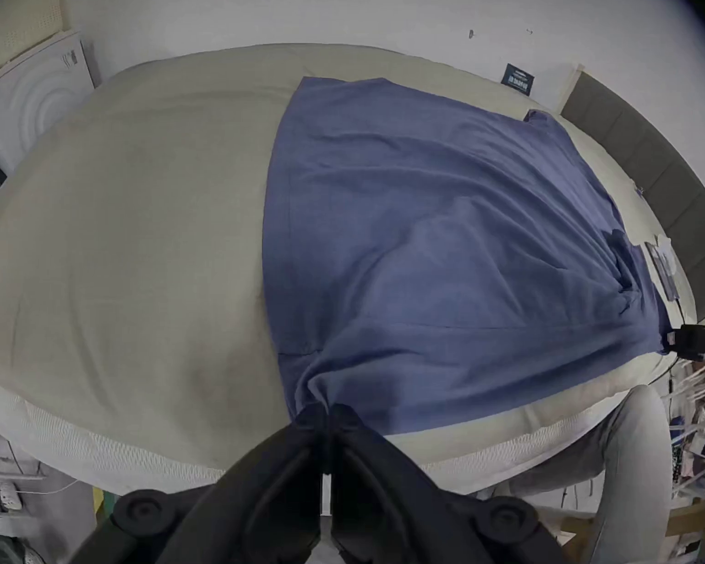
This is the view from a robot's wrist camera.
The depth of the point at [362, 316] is 18.5 centimeters.
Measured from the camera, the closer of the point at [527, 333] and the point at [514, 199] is the point at [527, 333].
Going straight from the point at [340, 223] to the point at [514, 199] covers 21.6 centimeters.
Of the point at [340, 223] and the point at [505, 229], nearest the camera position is the point at [340, 223].
